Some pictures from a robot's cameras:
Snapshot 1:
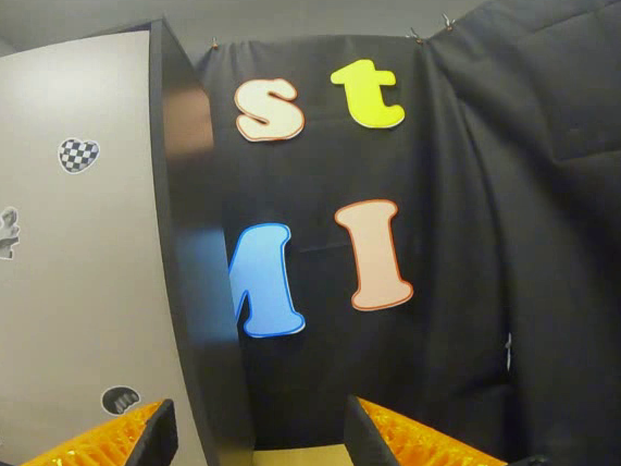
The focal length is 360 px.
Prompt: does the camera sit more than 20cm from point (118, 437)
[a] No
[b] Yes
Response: [a] No

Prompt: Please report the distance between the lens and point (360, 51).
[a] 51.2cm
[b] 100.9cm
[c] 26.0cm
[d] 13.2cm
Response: [b] 100.9cm

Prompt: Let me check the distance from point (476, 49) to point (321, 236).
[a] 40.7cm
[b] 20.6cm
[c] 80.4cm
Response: [c] 80.4cm

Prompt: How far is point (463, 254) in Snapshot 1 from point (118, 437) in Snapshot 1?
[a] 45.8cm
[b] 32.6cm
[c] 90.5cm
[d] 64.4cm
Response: [c] 90.5cm

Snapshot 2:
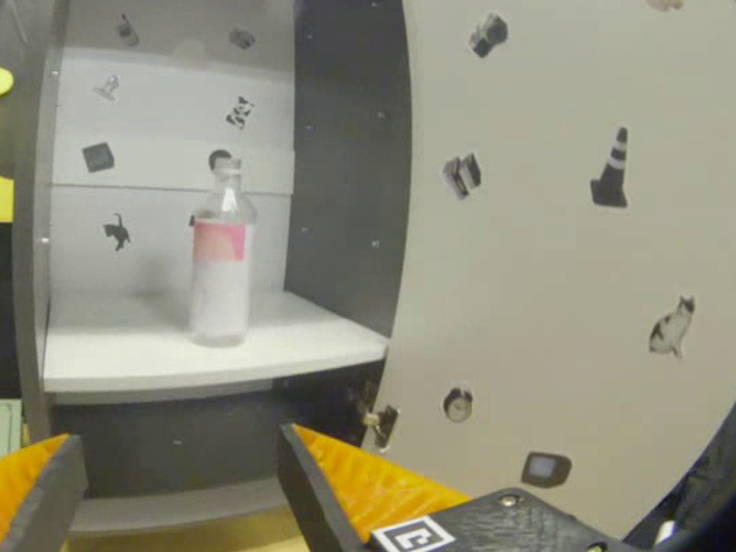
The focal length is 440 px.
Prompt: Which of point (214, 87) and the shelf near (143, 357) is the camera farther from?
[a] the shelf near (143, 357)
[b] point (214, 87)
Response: [b] point (214, 87)

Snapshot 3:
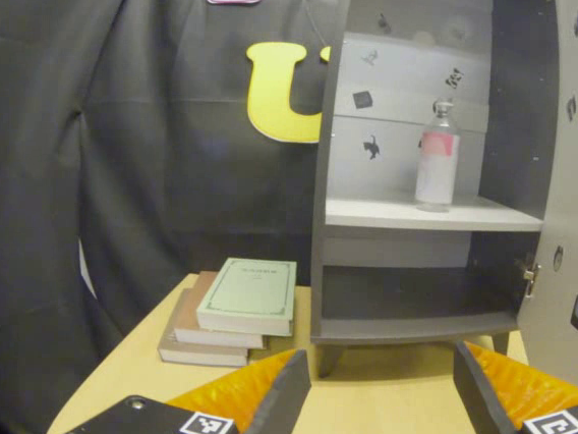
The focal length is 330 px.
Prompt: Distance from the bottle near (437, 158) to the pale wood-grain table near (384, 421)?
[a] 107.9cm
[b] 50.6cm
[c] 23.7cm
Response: [b] 50.6cm

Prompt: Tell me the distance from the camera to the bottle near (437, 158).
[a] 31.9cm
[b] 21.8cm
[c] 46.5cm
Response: [c] 46.5cm

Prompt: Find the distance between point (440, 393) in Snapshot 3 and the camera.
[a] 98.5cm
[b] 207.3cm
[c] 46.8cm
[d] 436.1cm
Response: [c] 46.8cm

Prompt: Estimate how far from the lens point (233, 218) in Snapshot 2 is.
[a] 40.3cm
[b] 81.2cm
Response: [a] 40.3cm

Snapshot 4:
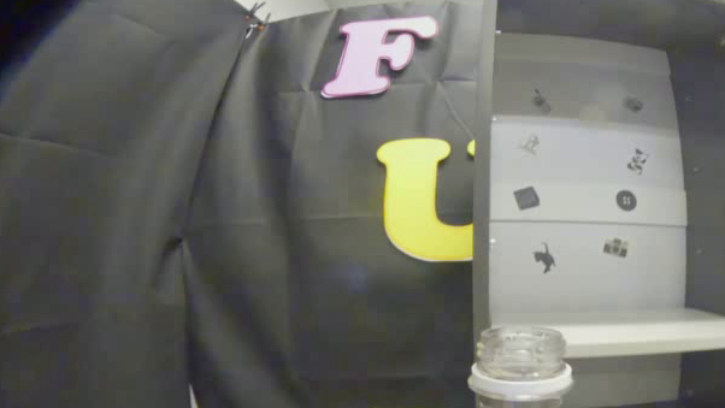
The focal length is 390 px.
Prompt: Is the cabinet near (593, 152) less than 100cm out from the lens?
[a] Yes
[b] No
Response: [a] Yes

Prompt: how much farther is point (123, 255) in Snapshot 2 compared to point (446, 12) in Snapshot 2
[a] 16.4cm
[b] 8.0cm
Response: [a] 16.4cm

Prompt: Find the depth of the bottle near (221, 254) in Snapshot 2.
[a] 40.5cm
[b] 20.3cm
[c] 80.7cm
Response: [a] 40.5cm

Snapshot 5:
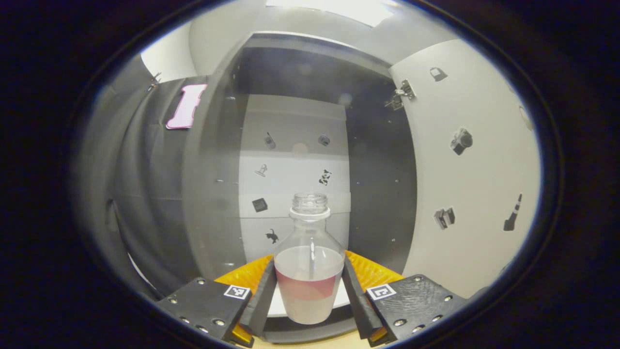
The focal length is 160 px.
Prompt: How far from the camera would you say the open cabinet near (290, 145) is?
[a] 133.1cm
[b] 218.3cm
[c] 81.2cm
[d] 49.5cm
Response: [d] 49.5cm

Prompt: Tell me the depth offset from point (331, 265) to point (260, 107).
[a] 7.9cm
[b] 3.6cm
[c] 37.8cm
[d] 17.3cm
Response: [c] 37.8cm

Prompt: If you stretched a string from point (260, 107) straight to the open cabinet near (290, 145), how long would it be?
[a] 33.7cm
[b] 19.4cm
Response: [b] 19.4cm

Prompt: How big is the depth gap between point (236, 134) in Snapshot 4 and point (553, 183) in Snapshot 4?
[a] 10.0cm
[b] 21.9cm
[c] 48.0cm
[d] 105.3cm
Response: [c] 48.0cm

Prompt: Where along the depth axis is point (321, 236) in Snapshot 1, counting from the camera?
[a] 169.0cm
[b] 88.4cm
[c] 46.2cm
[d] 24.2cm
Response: [b] 88.4cm

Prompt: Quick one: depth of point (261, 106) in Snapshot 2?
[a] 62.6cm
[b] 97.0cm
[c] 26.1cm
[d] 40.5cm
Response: [a] 62.6cm

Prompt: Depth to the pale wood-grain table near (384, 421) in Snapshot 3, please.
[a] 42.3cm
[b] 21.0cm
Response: [a] 42.3cm

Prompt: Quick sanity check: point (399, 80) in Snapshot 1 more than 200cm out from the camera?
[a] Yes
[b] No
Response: [b] No

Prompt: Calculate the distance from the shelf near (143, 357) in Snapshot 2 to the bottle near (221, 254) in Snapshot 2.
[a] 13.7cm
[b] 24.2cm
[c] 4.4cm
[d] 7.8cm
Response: [a] 13.7cm

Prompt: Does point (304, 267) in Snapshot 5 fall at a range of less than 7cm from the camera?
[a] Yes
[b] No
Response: [b] No

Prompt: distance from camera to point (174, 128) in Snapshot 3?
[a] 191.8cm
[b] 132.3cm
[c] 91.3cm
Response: [c] 91.3cm

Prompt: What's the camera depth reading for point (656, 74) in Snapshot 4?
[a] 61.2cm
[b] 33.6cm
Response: [a] 61.2cm

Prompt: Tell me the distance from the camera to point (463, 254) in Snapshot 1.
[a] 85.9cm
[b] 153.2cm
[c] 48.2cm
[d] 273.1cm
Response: [a] 85.9cm

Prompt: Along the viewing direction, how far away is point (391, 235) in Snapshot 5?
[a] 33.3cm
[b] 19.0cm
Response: [a] 33.3cm

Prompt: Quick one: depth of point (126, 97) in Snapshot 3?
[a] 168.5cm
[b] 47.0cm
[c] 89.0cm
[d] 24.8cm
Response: [c] 89.0cm

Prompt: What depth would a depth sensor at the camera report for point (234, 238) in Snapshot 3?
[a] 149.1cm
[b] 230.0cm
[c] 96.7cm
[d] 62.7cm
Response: [c] 96.7cm

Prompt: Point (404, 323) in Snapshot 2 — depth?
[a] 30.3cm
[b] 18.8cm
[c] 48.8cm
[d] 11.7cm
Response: [c] 48.8cm

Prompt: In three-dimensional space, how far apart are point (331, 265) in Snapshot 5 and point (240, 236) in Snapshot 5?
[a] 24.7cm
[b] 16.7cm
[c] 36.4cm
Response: [c] 36.4cm

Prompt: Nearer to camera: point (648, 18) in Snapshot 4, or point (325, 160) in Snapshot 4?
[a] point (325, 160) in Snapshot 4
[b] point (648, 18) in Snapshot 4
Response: [b] point (648, 18) in Snapshot 4

